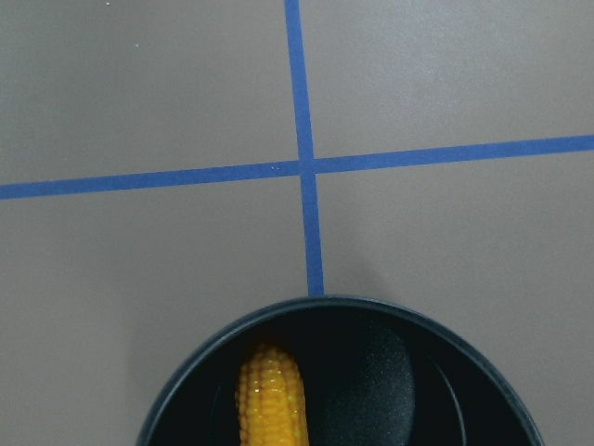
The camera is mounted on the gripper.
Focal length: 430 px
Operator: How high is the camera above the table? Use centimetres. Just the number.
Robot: 27
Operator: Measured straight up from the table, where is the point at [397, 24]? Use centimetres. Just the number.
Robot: 0
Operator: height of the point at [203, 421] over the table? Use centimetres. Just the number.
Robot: 2
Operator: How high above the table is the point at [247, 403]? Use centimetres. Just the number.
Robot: 3
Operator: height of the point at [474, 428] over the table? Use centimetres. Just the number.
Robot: 2
